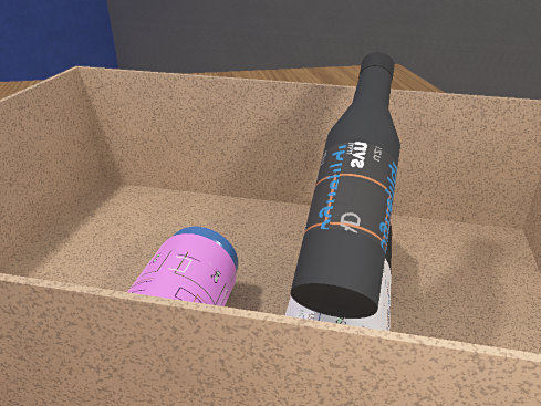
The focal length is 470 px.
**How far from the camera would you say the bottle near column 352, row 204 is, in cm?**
around 32.0 centimetres

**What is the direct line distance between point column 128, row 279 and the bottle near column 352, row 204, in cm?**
around 30.0 centimetres

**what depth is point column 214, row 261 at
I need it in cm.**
around 42.9 centimetres

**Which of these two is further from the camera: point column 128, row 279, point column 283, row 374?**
point column 128, row 279

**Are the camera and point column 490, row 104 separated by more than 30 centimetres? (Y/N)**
Y

